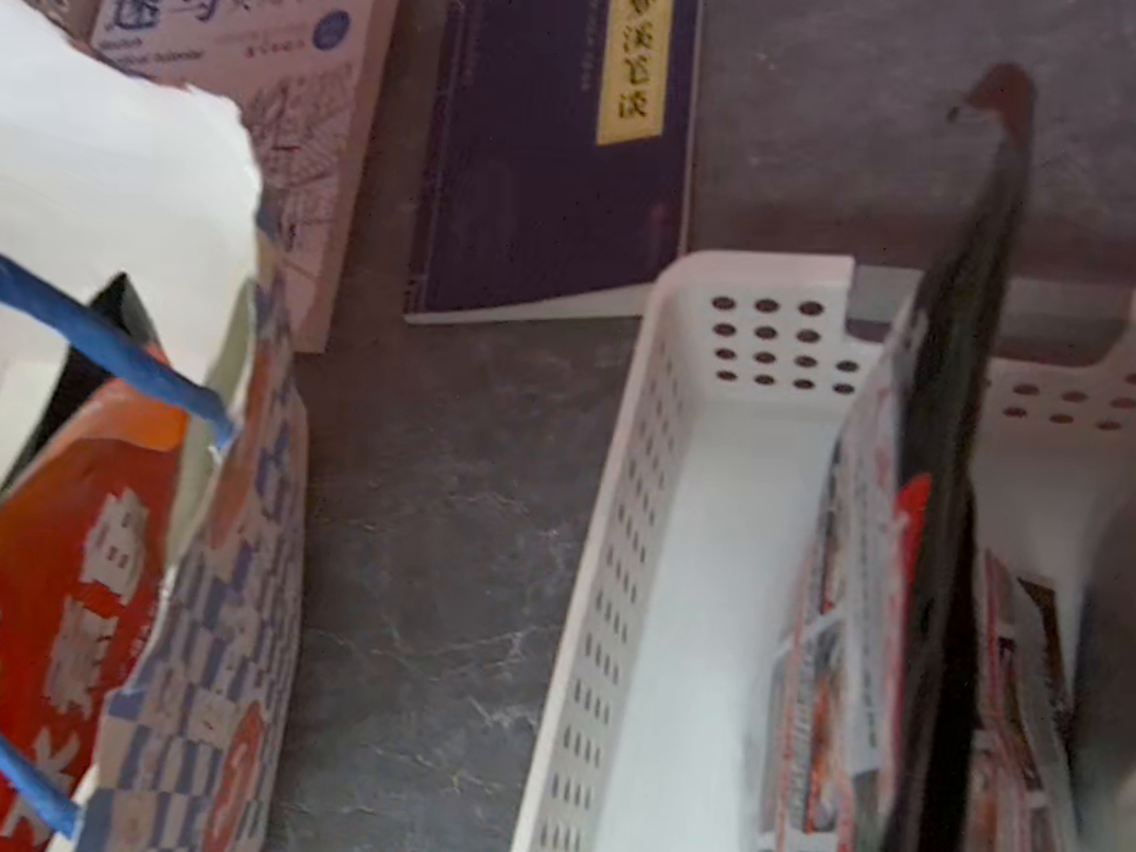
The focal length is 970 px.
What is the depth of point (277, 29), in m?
0.531
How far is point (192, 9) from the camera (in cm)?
55.8
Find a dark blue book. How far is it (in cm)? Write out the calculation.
Location: (565, 78)
Endpoints: (431, 119), (693, 137)
Span in the image = √((693 − 431)² + (137 − 119)²) = 263 px
Actual span ≈ 13.1 cm
Distance from the camera = focal length × actual span ÷ span in the image = 970 × 13.1 ÷ 263 = 48.3 cm
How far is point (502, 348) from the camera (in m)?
0.448
